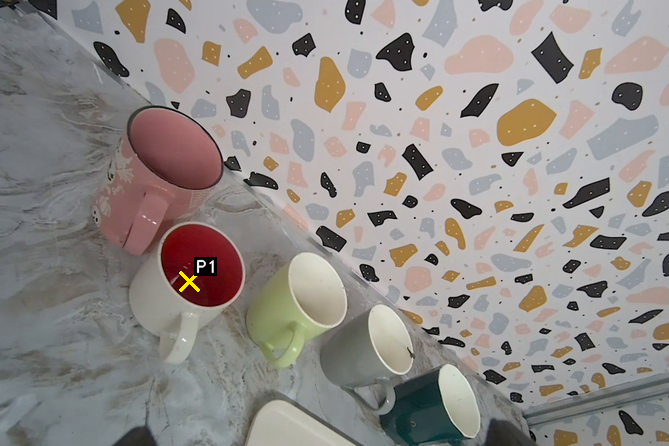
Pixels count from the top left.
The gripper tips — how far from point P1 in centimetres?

about 32.0 cm

